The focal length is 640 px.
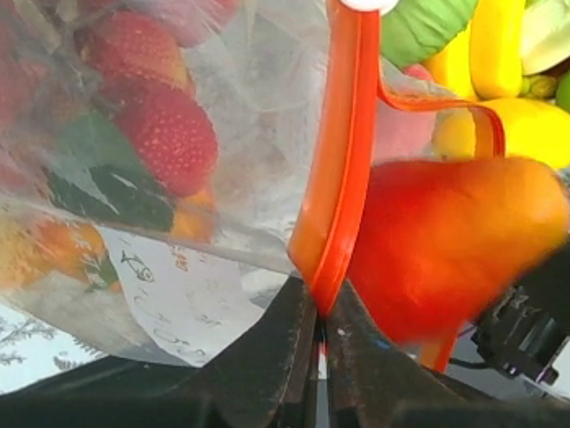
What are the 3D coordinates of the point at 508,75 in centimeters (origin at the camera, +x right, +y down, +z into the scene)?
(15.4, -9.5, 43.1)

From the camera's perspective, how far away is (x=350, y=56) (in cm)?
12.2

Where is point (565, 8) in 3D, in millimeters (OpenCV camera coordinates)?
(187, -136, 411)

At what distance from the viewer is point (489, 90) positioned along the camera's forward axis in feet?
1.435

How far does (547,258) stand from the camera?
0.683ft

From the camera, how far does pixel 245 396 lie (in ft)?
0.258

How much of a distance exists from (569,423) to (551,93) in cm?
50.5

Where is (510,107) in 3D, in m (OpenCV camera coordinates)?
(0.154, -0.073, 0.426)

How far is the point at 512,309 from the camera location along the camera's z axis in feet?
1.775

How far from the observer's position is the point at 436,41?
13.29 inches

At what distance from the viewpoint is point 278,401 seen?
0.076 meters

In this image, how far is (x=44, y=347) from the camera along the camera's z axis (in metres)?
0.414

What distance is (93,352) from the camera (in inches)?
17.30

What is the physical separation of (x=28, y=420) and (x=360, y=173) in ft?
0.311
